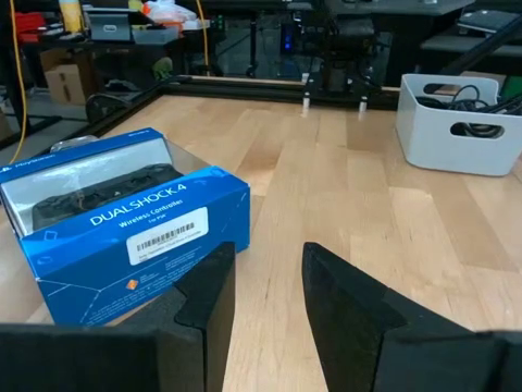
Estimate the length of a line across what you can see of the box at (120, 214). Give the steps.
Physical size ≈ 16.6 cm
Edge pixels: (27, 256), (223, 170)
Size in the image = √((223 - 27)² + (256 - 170)²) = 214 px
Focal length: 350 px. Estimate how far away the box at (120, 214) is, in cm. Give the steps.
Depth = focal length × physical size / size in the image = 350 × 16.6 / 214 = 27.1 cm
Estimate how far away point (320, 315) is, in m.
0.087
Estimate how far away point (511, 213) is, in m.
0.378
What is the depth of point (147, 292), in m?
0.272
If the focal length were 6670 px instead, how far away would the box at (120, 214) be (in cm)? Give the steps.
Depth = focal length × physical size / size in the image = 6670 × 16.6 / 214 = 517.4 cm
